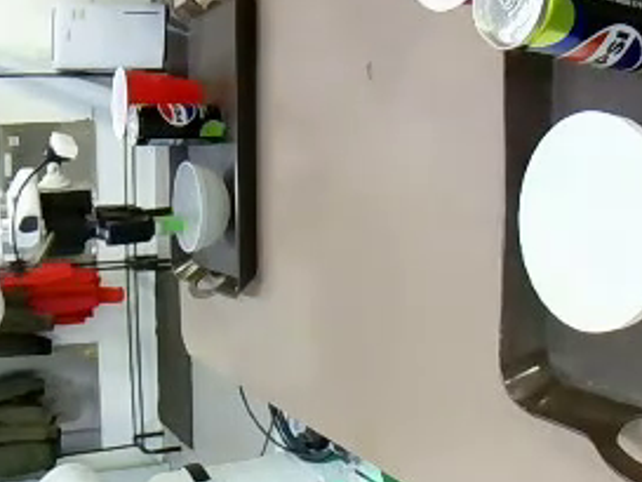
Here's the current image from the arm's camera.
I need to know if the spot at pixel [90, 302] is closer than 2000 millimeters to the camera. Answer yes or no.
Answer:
no
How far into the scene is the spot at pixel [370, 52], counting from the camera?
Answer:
74.4 centimeters
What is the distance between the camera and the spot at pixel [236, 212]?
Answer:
102.1 centimeters
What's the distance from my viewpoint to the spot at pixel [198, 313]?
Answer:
123.8 centimeters
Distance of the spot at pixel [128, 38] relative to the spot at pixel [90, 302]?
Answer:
140.7 centimeters
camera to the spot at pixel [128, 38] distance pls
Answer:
438.1 centimeters
